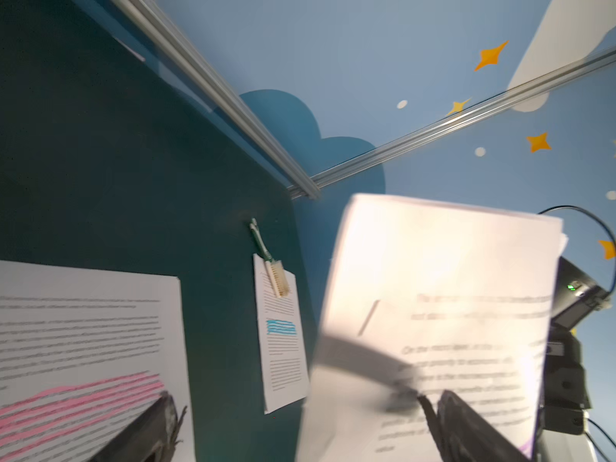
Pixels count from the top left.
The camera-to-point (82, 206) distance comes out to 0.279 metres.
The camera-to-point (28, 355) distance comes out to 0.203 metres.
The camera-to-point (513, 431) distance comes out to 0.118 metres.
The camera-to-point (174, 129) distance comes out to 0.454 metres.
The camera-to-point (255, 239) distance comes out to 0.590 metres.
